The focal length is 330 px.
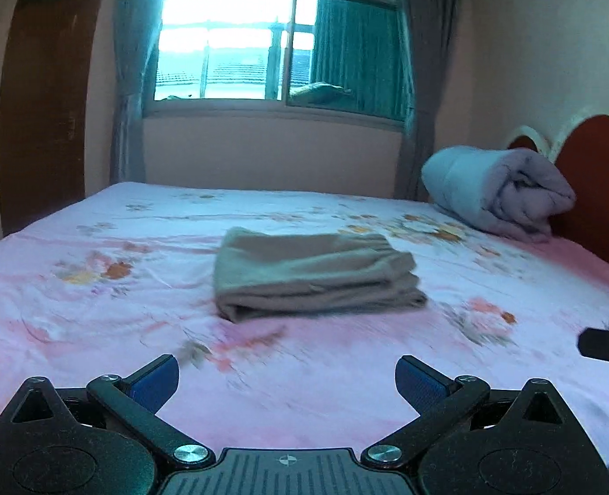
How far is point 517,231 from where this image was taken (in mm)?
1023

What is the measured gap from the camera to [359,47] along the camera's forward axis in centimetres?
185.2

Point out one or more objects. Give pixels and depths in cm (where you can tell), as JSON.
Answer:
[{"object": "rolled grey quilt", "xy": [500, 190], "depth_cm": 97.6}, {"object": "khaki pants", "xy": [314, 274], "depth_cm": 44.4}, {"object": "bed", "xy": [66, 326], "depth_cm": 31.1}, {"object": "red headboard", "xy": [598, 180]}]

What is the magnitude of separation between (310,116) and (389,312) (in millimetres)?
1595

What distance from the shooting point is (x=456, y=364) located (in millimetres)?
325

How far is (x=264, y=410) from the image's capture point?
0.237 metres

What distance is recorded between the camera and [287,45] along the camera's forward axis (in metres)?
1.725

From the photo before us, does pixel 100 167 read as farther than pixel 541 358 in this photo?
Yes

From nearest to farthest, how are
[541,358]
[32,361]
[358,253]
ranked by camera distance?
[32,361] < [541,358] < [358,253]

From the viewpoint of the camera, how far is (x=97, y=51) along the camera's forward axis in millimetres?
1421

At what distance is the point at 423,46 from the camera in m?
1.626

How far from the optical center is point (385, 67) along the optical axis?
190.1cm

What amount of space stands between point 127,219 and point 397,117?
1.721 m

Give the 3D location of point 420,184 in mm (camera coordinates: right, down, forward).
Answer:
(694, -384, 1875)

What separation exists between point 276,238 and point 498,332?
366 mm

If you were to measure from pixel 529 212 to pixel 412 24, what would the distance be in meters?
1.334

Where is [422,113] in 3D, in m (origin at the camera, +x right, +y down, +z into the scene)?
(0.705, -0.809, 1.779)

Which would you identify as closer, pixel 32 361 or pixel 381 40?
pixel 32 361
